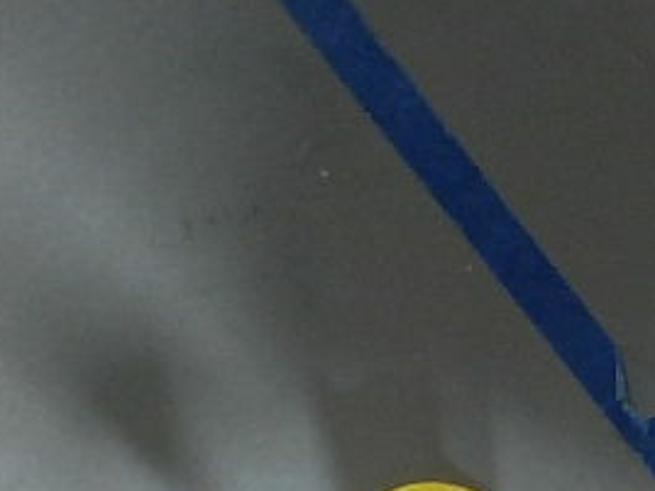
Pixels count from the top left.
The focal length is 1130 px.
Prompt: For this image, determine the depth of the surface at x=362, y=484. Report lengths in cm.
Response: 22.1 centimetres

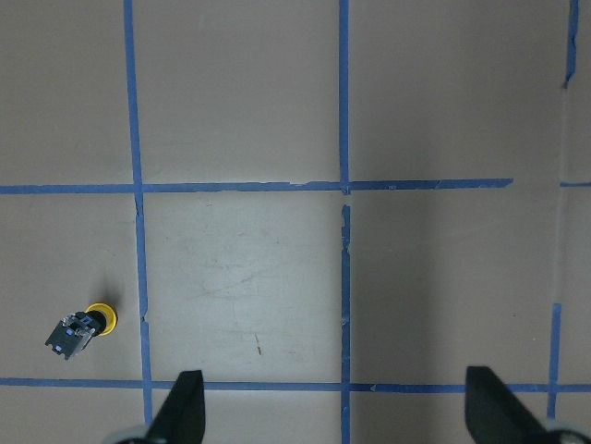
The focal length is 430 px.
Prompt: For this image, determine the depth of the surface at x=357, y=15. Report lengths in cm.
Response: 46.7 centimetres

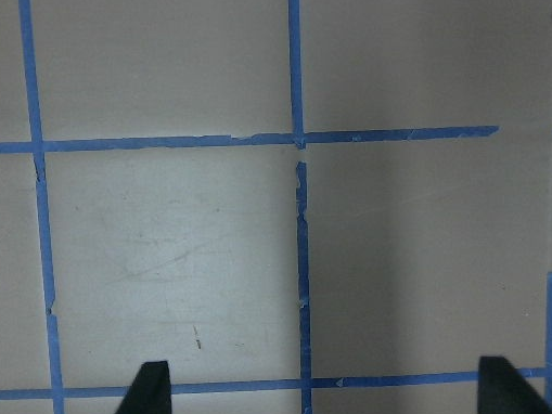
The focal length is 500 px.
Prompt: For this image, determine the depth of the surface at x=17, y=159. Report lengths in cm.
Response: 46.5 centimetres

